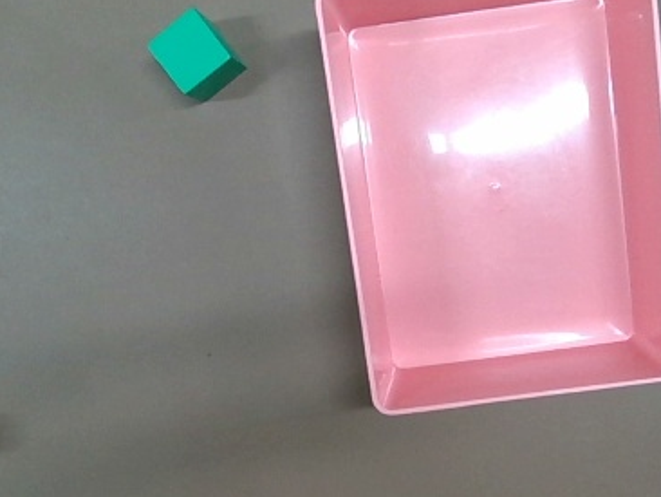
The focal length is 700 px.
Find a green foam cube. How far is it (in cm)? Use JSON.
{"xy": [188, 49], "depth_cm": 54.9}
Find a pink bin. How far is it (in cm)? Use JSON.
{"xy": [497, 85], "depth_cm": 59.8}
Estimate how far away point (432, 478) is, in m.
0.657
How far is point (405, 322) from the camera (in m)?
0.633
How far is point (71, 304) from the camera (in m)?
0.635
